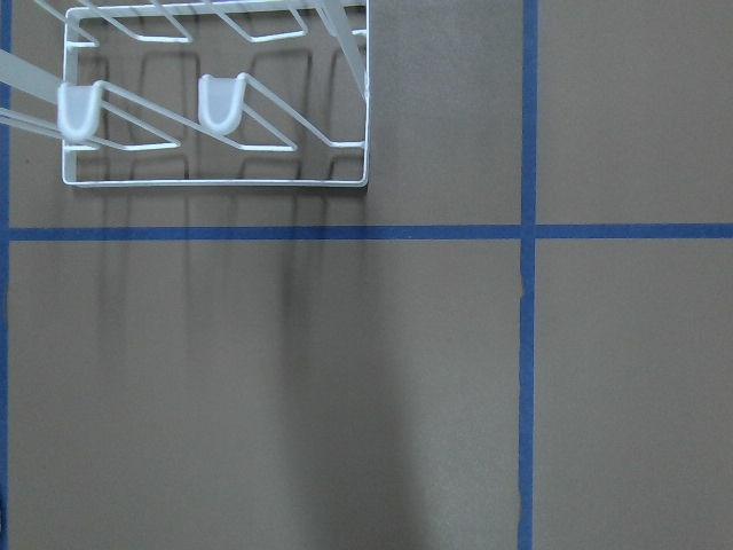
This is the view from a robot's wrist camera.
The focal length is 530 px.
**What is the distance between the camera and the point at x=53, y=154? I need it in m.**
0.408 m.

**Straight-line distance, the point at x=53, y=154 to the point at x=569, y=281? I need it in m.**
0.396 m.

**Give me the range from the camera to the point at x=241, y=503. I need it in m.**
0.393 m.

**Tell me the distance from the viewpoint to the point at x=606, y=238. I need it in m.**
0.360 m.

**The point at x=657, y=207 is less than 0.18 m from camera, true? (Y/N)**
N.

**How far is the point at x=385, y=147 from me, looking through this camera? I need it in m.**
0.378 m.

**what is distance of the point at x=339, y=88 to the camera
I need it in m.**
0.381 m.

